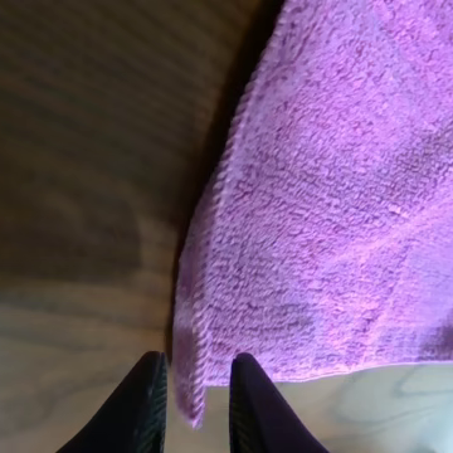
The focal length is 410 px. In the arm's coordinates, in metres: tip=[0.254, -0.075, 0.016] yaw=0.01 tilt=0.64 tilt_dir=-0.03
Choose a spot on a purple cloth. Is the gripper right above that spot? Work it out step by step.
Purple cloth: at (414, 111)
Spot straight below the gripper: (131, 308)
Offset right in the image ≈ 0.118 m
Offset up in the image ≈ 0.042 m
Image right, in the arm's axes = (cos(yaw), sin(yaw)) = (cos(0.01), sin(0.01)) = (1.000, 0.010)
Image up, in the arm's axes = (-sin(yaw), cos(yaw)) = (-0.010, 1.000)
Move = offset right * image right + offset up * image up = 0.118 * (1.000, 0.010) + 0.042 * (-0.010, 1.000) = (0.118, 0.043) m
Goal = tip + move = (0.254, -0.075) + (0.118, 0.043) = (0.372, -0.032) m
Distance to move = sqrt(0.118^2 + 0.043^2) = 0.126 m
Lined up (within 0.02 m)? 0.126 >= 0.02, so no
